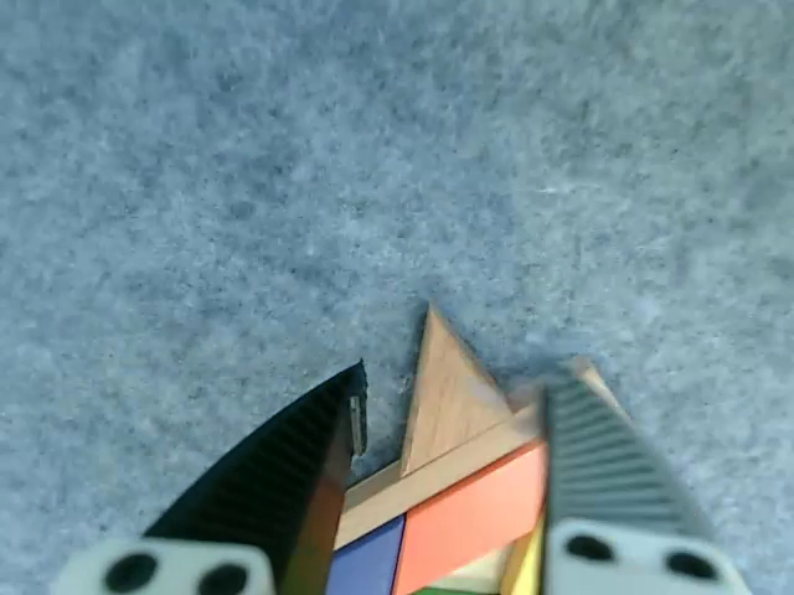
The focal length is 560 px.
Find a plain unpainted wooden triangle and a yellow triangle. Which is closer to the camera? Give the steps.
Plain unpainted wooden triangle: pixel (459, 402), depth ≈ 14.0 cm
Yellow triangle: pixel (478, 577), depth ≈ 17.0 cm
Comparison: 14.0 < 17.0
Closer to the camera: plain unpainted wooden triangle
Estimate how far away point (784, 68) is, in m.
0.114
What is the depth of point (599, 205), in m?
0.126
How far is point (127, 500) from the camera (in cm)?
16.1
